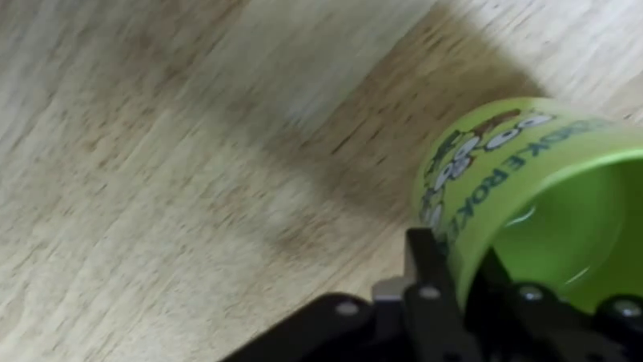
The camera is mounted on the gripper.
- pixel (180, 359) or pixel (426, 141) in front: pixel (426, 141)
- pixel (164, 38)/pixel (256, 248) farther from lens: pixel (256, 248)
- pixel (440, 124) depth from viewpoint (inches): 9.3
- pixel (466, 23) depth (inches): 8.4
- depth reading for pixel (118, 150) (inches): 8.9
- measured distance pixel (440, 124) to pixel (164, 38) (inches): 4.3
